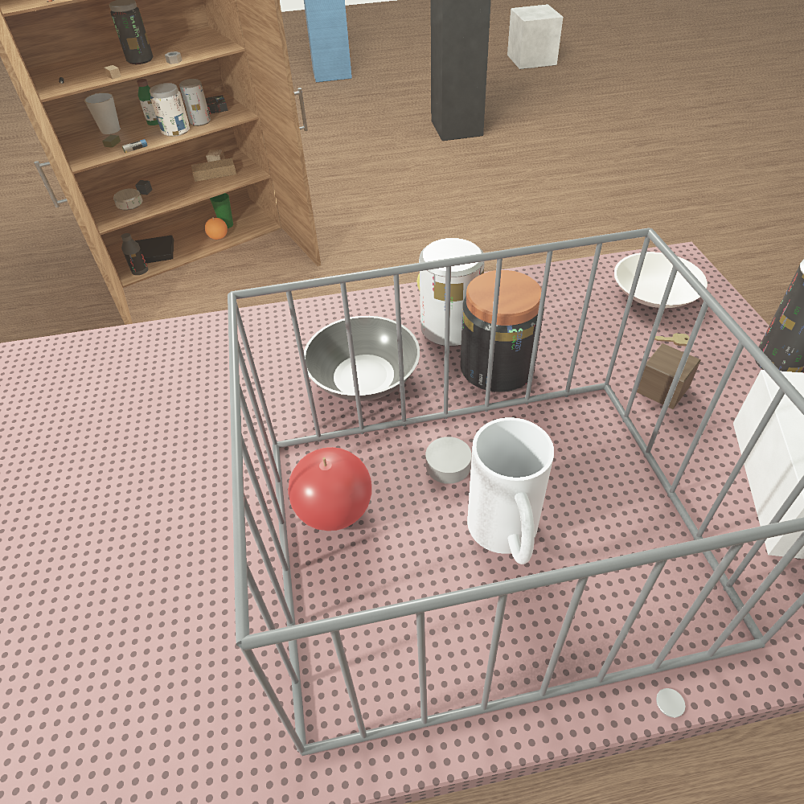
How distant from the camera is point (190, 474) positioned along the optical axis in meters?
0.650

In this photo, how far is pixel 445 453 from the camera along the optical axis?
2.077ft

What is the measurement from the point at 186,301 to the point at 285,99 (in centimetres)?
70.3

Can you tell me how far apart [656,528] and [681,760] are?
76.6cm

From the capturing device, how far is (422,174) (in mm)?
2578

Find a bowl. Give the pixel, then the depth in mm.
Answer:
[368, 355], 757 mm

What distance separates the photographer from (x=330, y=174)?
2.613 m

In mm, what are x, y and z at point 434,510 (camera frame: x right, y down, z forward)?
(32, 105, 609)

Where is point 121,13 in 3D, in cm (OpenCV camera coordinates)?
(-77.4, -107.0, 173.4)

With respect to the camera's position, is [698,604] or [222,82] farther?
[222,82]

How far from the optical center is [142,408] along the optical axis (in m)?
0.718

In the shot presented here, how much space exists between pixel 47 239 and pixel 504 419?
7.808ft

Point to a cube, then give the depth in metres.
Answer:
(664, 375), 0.664 metres

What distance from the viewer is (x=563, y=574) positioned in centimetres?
33.8

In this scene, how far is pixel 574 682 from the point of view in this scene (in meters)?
0.488

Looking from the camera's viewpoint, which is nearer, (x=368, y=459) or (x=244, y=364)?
(x=244, y=364)

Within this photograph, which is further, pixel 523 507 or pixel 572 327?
pixel 572 327

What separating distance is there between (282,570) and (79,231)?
2269mm

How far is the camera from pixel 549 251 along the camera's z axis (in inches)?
21.80
